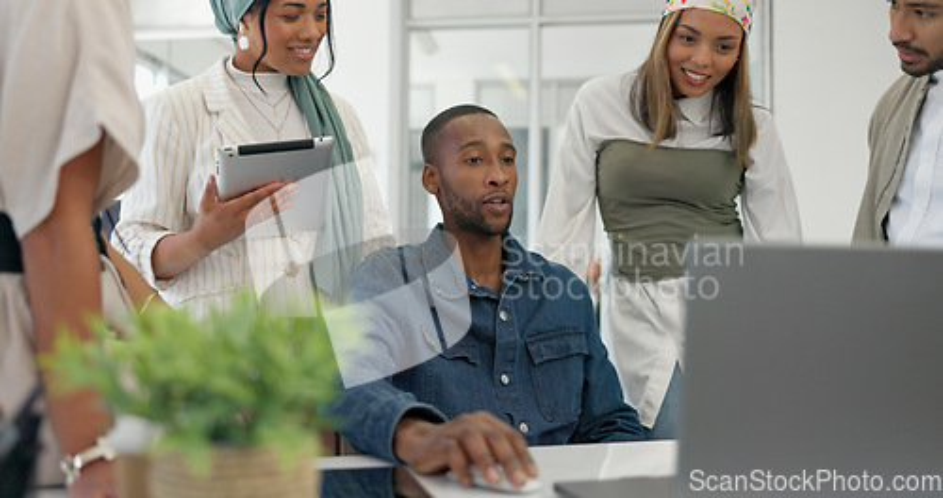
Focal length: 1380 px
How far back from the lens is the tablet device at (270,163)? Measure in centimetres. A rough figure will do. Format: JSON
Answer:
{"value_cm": 270}
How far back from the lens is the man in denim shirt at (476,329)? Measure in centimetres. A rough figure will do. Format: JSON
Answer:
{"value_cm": 249}
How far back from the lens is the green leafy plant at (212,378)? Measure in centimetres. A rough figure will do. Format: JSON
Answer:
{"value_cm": 151}
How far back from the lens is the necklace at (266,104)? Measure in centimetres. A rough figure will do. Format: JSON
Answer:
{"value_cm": 291}
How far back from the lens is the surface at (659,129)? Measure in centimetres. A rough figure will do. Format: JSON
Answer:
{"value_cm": 309}
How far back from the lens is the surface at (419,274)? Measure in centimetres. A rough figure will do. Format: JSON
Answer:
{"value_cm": 258}
